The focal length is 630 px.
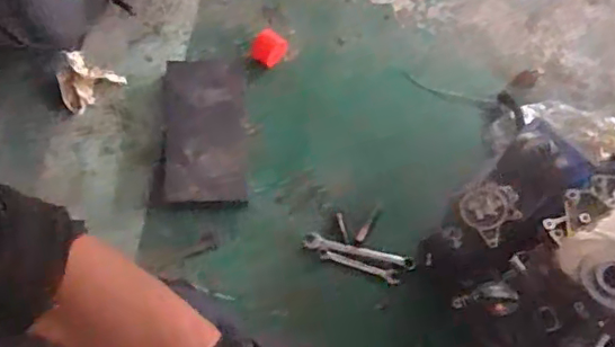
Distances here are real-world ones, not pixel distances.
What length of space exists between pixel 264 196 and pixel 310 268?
6.49 inches

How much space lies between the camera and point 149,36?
1.290m

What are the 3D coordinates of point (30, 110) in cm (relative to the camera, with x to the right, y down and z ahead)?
(-54.6, -12.4, 123.8)

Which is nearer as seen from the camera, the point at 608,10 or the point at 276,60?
the point at 276,60

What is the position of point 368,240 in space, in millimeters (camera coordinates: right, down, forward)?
(113, 123, 1151)

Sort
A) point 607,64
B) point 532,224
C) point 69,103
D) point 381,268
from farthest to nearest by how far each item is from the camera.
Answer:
1. point 607,64
2. point 69,103
3. point 381,268
4. point 532,224

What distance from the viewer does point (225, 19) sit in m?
1.354

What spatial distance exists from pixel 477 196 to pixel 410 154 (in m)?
0.221

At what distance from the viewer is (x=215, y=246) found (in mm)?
1111

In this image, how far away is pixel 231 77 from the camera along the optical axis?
4.241ft

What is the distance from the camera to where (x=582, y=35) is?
56.14 inches

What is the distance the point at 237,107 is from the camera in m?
1.226

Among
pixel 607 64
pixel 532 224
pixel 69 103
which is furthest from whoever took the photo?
pixel 607 64

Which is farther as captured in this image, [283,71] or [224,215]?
[283,71]

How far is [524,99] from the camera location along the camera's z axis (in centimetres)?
132.2

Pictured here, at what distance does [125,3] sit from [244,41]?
251 mm

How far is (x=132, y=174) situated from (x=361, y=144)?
44.8 cm

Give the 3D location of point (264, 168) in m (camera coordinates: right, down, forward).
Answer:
(-0.083, -0.010, 1.200)

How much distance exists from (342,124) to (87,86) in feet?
1.681

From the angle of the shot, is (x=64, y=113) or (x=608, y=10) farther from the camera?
(x=608, y=10)

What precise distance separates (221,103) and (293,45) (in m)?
0.223

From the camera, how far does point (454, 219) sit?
3.456ft

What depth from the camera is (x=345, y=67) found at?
1.332 metres
